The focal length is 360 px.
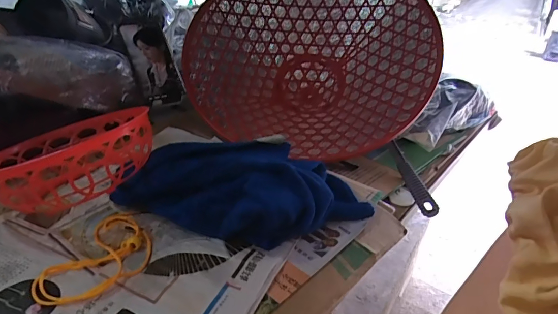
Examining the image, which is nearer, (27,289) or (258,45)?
(27,289)

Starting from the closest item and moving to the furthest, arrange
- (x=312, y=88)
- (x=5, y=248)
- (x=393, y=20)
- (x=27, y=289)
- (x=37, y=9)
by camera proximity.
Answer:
(x=27, y=289)
(x=5, y=248)
(x=37, y=9)
(x=393, y=20)
(x=312, y=88)

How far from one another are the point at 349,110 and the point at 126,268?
0.45m

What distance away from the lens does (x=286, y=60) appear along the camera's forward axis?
0.72 m

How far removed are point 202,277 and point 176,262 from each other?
0.103ft

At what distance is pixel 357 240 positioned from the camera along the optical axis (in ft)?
1.28

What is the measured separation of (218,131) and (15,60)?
268mm

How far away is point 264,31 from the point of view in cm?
70.2

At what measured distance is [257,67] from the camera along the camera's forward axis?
699 mm

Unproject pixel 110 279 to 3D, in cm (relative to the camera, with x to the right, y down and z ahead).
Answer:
(-14.7, 10.7, 31.5)

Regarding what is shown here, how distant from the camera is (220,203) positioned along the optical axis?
0.37 metres

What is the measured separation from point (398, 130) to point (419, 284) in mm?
1706

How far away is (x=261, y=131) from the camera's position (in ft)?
1.96

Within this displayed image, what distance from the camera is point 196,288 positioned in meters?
0.32

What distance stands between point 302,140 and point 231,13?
28.9 cm

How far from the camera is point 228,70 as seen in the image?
0.66 metres

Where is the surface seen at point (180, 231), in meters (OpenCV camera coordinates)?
(-0.103, 0.078, 0.376)

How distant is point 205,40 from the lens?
2.128 feet

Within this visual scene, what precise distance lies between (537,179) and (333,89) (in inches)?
21.79

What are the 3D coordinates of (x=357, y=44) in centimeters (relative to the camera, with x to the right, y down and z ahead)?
(15.1, -21.7, 69.5)

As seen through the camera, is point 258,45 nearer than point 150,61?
No

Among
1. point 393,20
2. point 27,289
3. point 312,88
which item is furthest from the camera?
point 312,88

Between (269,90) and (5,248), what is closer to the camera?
(5,248)
